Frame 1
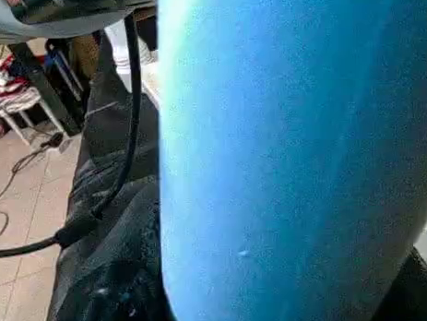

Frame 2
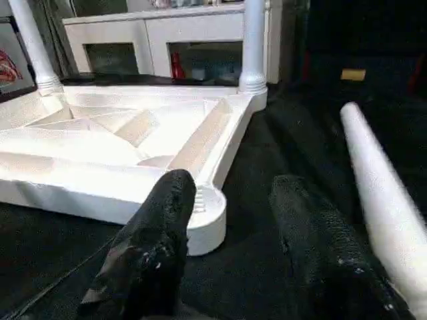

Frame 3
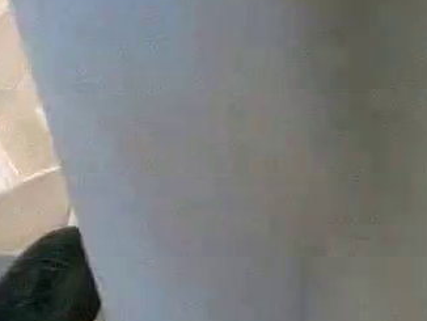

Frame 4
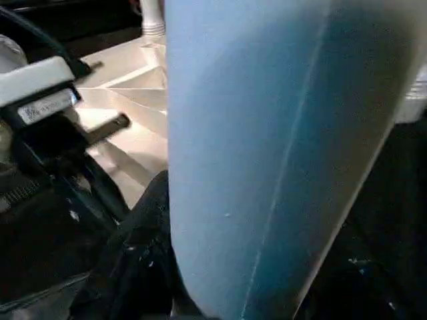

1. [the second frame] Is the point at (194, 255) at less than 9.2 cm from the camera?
no
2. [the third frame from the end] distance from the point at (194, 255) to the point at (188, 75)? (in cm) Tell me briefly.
Roughly 64.4 cm in a straight line.
